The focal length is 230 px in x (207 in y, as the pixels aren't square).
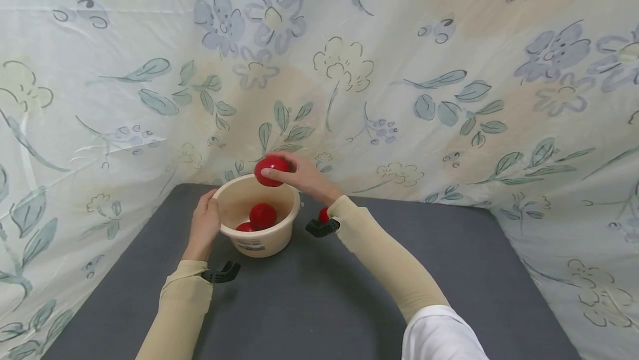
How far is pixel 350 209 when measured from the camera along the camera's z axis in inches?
16.28

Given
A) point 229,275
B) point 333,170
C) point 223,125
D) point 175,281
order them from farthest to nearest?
point 333,170 → point 223,125 → point 229,275 → point 175,281

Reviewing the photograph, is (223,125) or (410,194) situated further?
(410,194)

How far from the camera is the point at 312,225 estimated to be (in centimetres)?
42.3

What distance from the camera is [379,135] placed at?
0.57m

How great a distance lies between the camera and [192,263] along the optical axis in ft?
1.30

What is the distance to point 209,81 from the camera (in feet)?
1.62

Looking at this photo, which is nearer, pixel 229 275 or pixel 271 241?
pixel 229 275

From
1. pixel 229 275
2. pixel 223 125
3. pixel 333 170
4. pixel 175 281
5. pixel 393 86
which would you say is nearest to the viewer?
pixel 175 281

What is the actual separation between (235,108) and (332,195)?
0.30 m

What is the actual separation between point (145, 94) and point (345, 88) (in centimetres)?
37.8

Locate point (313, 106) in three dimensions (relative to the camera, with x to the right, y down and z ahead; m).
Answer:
(-0.010, -0.177, 0.507)

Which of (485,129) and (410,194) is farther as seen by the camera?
(410,194)

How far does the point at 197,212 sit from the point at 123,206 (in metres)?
0.22

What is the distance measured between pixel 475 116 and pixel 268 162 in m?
0.45

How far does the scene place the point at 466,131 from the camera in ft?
1.77

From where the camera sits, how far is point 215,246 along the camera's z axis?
0.63 metres

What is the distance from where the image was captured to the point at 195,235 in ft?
1.40

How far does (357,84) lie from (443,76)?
0.17m

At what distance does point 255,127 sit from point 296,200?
220mm

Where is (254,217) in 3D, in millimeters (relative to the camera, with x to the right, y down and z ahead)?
(-154, 100, 568)

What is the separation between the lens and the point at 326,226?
0.41 metres

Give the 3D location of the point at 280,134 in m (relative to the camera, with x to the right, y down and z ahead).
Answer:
(-0.091, -0.122, 0.569)
